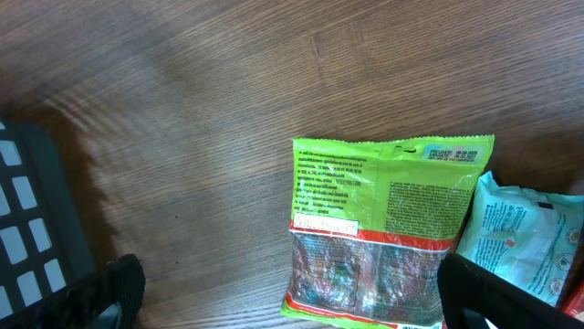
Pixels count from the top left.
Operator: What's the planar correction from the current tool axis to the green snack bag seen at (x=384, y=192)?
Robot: Right 6.8 cm, then down 4.3 cm.
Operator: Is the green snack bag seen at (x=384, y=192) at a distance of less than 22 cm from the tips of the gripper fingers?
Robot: Yep.
